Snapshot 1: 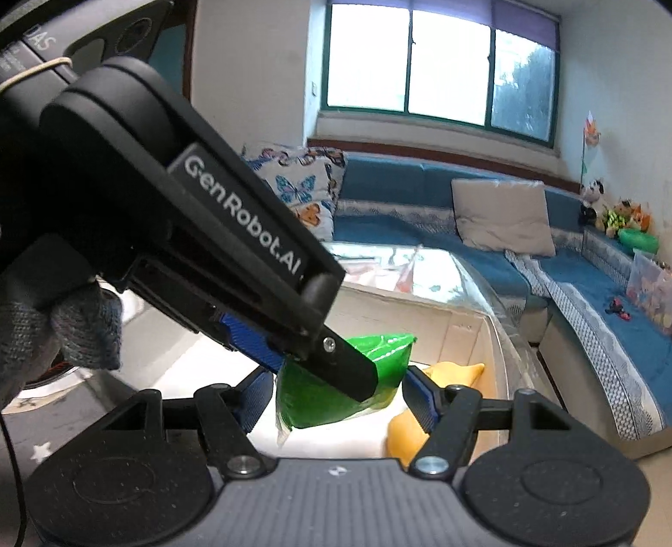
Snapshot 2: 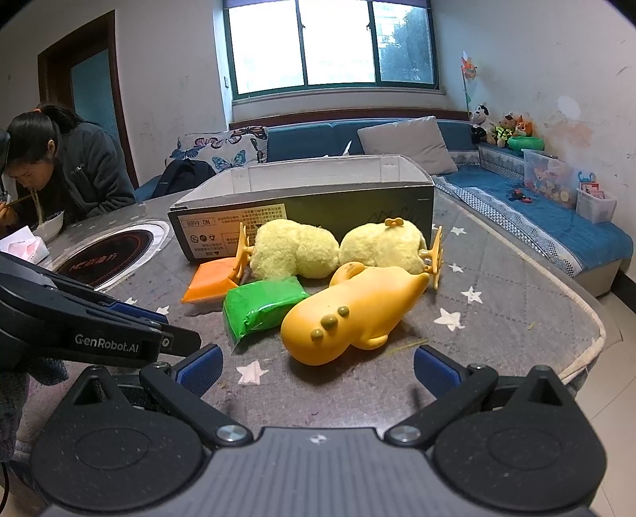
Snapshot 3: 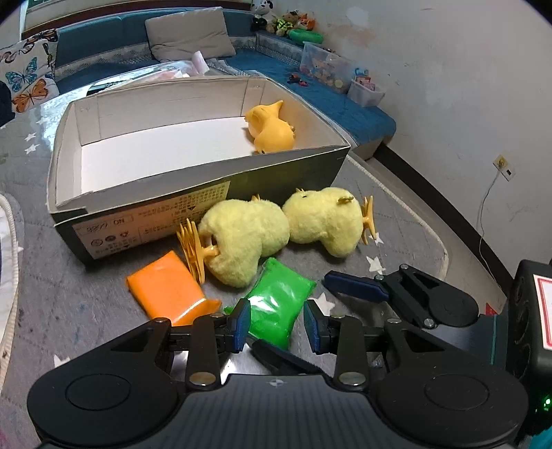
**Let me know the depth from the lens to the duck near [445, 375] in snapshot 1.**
22.5 cm

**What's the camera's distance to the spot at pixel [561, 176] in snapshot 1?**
204.9 cm

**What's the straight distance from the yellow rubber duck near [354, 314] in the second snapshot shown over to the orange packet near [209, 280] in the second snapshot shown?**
14.4 cm

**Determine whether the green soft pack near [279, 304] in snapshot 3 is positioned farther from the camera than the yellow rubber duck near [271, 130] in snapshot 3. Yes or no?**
No

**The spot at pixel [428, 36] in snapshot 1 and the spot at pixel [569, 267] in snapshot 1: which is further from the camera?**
The spot at pixel [428, 36] in snapshot 1

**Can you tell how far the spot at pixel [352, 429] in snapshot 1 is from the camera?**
22.7 cm

